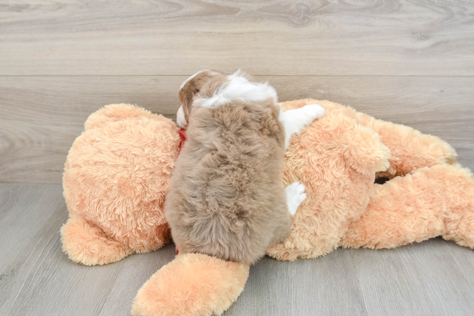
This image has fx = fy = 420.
The stuffed teddy bear near 119,185 has a depth from the camera of 61.0 cm.
Between the surface at 410,162 and the puppy near 232,167, the one that lies farther from the camera is the surface at 410,162.
The estimated depth of the surface at 165,71 from the camera is 71.7 cm.
Relative to the camera, the surface at 319,226 sits at a depth of 60.7 cm.
Seen from the camera, the surface at 147,148 lies at a depth of 62.8 cm.
